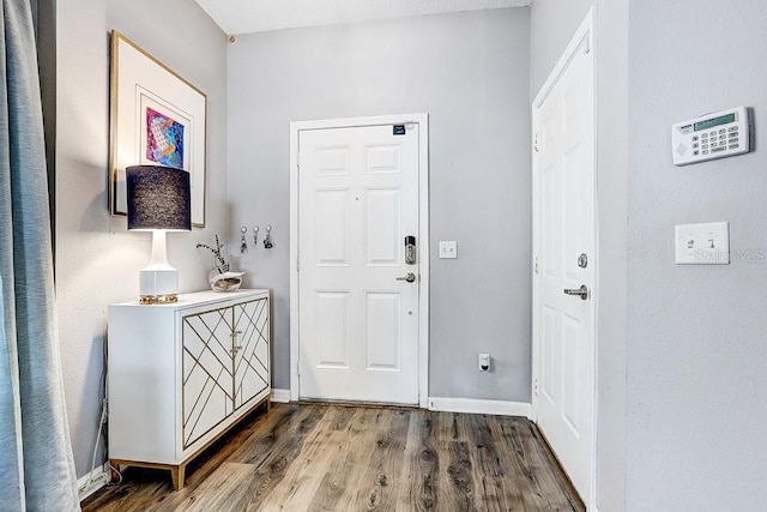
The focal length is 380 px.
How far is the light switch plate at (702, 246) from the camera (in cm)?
106.0
